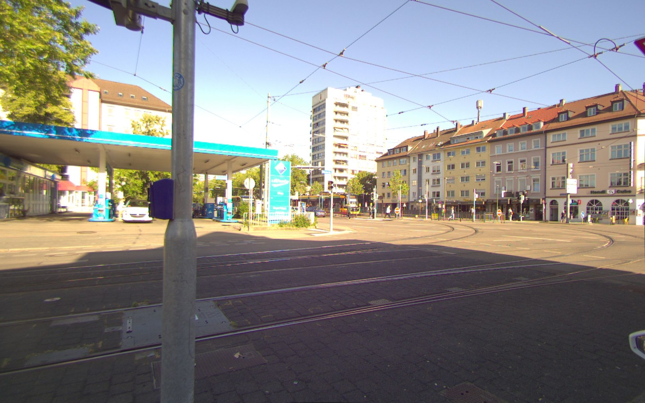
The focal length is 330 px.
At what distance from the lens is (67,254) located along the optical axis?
345 inches

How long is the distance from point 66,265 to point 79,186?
1882 inches

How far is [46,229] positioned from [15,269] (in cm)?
1053

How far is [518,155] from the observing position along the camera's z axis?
58.5 metres

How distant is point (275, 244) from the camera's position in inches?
437

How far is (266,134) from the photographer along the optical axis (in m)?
32.5

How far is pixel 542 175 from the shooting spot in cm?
5494

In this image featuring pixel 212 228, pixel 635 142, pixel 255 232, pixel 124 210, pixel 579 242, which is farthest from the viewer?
pixel 635 142

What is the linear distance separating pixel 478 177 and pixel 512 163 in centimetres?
704

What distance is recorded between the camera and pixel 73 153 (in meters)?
24.8

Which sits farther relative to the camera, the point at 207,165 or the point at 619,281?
the point at 207,165

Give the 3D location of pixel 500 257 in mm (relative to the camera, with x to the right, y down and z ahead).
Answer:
(4733, 1398, 8919)

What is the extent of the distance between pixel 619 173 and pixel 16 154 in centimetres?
6860

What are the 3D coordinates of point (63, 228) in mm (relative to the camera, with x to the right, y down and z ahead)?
(-12028, 1099, 15241)

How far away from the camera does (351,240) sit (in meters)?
12.9

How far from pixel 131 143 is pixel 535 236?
73.1ft

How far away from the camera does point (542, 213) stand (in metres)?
55.0

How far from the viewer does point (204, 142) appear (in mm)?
21696

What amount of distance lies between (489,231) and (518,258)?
9578mm

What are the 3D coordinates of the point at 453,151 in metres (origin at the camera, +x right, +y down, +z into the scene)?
(27.28, -10.69, 70.24)

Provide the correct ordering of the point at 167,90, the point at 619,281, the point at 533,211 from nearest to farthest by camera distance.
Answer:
1. the point at 167,90
2. the point at 619,281
3. the point at 533,211

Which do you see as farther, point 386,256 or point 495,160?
point 495,160
